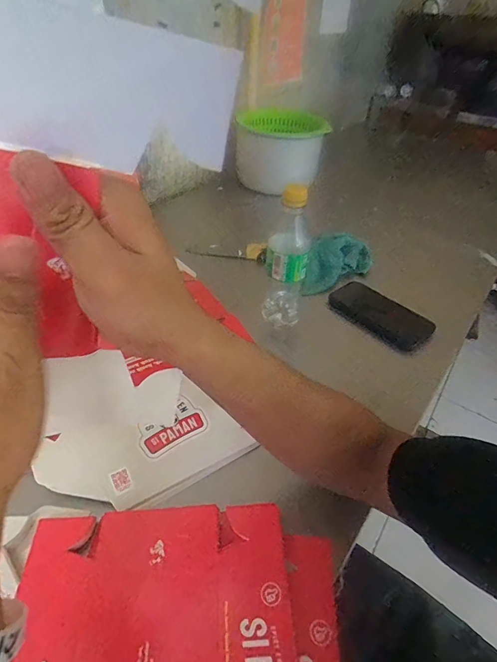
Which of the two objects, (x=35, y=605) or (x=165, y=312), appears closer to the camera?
(x=165, y=312)

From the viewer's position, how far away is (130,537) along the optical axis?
0.358 meters

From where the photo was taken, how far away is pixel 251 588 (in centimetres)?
32.8

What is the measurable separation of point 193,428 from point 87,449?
112 millimetres

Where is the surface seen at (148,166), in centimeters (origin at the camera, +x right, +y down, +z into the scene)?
(-23.6, -38.9, 90.9)

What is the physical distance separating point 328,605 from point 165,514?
0.541 feet

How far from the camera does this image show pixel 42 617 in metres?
0.311

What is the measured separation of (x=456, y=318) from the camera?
1219mm

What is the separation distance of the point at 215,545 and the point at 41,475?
0.611ft

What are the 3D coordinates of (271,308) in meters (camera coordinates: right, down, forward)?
(0.036, -0.036, 0.615)

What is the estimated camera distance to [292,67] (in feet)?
4.045

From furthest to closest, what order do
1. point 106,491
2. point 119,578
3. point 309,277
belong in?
point 309,277 > point 106,491 > point 119,578

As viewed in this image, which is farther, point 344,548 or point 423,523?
point 344,548

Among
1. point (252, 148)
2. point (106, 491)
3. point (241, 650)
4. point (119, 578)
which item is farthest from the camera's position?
point (252, 148)

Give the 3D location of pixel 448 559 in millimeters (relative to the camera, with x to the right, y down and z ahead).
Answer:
(156, 178, 301)

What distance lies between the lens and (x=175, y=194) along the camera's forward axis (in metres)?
0.993

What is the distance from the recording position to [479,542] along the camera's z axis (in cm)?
29.0

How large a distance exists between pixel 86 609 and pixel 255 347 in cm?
26.3

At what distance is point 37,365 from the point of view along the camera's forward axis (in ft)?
0.566

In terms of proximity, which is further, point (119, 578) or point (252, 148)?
point (252, 148)

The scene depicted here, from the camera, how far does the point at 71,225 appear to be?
0.573 feet

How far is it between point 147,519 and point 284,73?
1.330m

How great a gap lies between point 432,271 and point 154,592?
1.064 metres
